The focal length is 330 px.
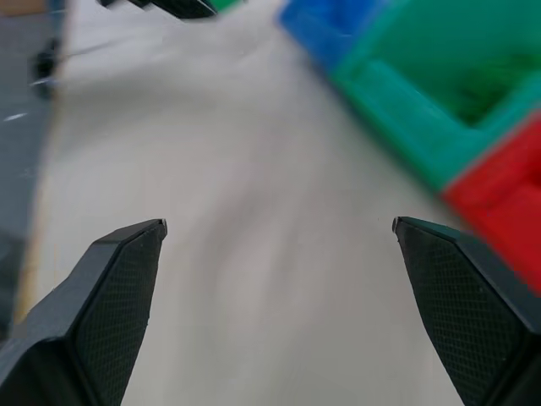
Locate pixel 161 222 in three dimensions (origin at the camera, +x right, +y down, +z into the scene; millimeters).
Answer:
(-30, 6, 96)

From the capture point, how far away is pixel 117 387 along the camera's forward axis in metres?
0.07

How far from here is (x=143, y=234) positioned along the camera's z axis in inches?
3.30

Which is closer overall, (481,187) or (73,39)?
(481,187)

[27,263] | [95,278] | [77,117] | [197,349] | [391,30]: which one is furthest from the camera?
[77,117]

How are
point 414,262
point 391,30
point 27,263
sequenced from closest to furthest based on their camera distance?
point 414,262 < point 27,263 < point 391,30

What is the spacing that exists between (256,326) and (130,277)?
81 millimetres

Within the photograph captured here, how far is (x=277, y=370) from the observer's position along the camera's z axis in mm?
129

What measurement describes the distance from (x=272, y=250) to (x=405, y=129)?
0.321 ft

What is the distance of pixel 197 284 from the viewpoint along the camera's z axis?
0.16 m

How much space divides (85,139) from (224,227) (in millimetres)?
131

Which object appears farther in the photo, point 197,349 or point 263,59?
point 263,59

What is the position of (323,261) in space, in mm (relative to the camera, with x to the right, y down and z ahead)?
(28, 29, 164)

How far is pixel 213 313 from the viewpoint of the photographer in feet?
0.48

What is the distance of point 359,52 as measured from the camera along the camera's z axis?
0.21 metres

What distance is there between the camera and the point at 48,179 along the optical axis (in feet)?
0.67

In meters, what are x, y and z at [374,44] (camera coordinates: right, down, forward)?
(0.068, -0.099, 0.208)

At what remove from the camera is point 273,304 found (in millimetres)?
149

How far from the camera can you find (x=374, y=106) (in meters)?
0.20

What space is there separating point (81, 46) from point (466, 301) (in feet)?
1.32

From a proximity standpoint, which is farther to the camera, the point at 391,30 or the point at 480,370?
the point at 391,30

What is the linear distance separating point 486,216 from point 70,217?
0.687ft
